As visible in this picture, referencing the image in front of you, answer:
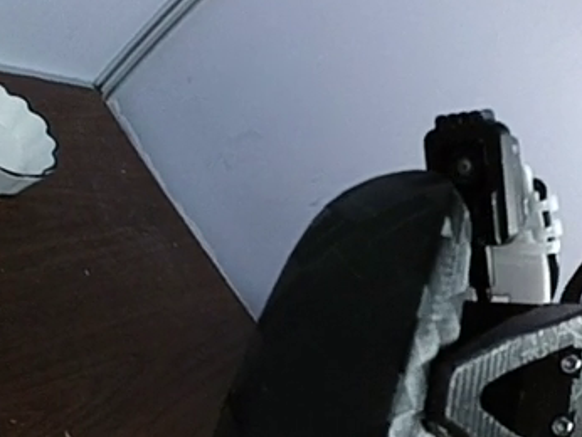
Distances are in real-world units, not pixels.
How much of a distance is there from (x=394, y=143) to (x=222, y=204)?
0.27 m

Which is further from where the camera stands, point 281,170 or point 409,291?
point 281,170

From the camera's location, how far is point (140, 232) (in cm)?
69.7

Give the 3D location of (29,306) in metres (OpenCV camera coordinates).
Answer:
(-0.237, 0.075, 0.470)

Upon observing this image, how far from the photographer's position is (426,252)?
0.15 meters

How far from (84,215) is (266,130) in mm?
309

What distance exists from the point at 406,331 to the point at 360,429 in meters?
0.03

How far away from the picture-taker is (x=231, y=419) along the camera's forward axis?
14.4 cm

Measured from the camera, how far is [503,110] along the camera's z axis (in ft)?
2.31

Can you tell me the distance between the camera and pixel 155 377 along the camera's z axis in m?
0.54

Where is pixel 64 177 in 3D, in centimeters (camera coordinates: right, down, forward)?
(-27.0, -5.2, 64.2)

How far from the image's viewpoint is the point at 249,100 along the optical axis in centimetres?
83.5

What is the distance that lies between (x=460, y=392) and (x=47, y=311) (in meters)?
0.45

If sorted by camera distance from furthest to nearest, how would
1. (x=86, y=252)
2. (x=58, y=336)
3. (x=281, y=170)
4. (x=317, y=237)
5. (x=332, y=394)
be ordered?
(x=281, y=170) → (x=86, y=252) → (x=58, y=336) → (x=317, y=237) → (x=332, y=394)

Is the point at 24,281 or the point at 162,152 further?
the point at 162,152

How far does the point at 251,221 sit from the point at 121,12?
372 millimetres

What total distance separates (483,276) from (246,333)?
55.4 cm

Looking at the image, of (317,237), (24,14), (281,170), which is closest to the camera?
(317,237)

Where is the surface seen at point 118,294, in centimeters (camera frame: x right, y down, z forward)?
(-18.5, 7.9, 58.3)

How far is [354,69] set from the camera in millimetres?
777

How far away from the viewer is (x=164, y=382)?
1.785 ft

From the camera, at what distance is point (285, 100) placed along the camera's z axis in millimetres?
815

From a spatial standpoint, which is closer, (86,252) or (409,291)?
(409,291)
